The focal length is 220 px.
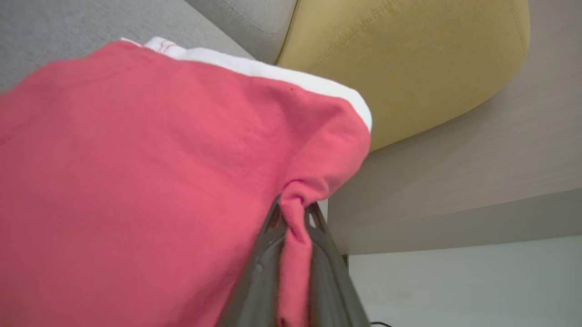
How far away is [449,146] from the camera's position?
453 millimetres

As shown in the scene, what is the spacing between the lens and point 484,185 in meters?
0.388

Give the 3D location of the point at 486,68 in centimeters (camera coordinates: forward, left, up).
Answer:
(35.9, -32.4, 18.9)

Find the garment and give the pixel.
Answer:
(150, 172)

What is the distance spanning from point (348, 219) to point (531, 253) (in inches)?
15.29

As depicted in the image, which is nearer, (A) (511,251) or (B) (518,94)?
(B) (518,94)

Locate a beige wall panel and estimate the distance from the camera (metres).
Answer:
(477, 158), 0.409 metres

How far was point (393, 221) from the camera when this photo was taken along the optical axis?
1.611 ft

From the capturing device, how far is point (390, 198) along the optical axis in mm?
511

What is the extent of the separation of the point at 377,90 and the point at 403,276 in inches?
19.71

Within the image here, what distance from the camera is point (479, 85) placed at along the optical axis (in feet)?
1.252

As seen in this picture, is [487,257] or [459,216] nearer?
[459,216]

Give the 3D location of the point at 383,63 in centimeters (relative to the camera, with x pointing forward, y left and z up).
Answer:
(36.6, -15.1, 19.4)

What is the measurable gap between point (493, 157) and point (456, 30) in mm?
227

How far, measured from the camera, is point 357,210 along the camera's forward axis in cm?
56.6

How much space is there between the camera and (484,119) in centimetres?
42.3

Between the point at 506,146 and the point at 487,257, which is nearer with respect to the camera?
the point at 506,146

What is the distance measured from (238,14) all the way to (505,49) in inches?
17.68

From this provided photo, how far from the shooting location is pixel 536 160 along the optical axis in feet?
1.127
